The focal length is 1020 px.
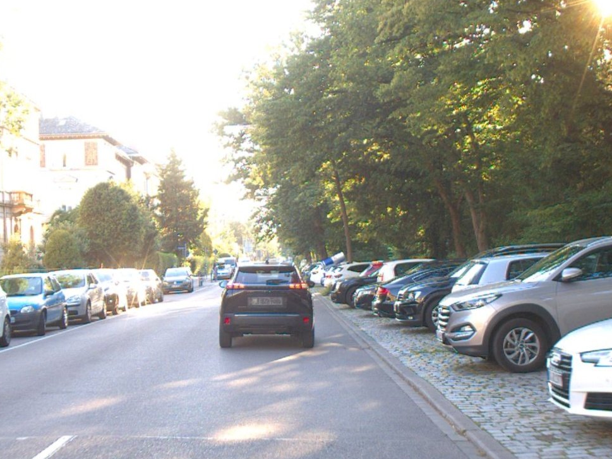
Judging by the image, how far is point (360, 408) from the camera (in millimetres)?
11265

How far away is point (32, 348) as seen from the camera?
65.6ft

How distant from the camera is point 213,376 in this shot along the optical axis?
14.3 metres

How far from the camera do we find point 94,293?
28.9 m

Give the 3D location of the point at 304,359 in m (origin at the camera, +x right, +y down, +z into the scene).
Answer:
(-0.03, 2.04, 16.75)

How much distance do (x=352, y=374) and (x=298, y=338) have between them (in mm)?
4084

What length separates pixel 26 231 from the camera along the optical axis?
6771 centimetres

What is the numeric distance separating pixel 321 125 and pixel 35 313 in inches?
988

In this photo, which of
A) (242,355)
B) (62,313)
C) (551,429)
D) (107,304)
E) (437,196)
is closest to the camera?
(551,429)

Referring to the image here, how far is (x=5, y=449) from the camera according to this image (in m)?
8.47

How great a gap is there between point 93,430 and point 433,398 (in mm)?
4034

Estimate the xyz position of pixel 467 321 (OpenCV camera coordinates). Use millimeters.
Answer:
(2151, 1173, 13751)

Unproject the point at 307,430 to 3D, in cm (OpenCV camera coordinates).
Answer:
(1, 180, 955)

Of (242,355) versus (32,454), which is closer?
(32,454)

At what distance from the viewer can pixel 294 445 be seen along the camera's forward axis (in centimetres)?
886

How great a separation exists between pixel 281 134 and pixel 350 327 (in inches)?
630

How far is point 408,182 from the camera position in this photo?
45418 millimetres

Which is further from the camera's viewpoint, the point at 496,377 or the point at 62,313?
the point at 62,313

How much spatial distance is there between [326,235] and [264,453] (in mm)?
69529

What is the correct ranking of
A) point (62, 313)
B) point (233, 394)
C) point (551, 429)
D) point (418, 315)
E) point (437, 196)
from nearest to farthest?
point (551, 429) < point (233, 394) < point (418, 315) < point (62, 313) < point (437, 196)

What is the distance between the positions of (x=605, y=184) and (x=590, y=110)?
4.20 meters

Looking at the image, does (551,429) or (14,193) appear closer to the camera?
(551,429)

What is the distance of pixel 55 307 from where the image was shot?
24.6m
